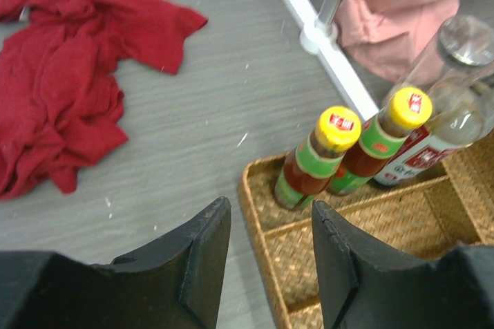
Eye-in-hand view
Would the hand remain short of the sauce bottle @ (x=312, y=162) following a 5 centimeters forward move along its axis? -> Yes
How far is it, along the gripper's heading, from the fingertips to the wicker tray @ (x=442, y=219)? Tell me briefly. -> Something like 12 centimeters.
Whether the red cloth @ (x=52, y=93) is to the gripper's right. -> No
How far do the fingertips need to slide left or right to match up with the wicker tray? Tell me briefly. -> 23 centimeters to the right, approximately.
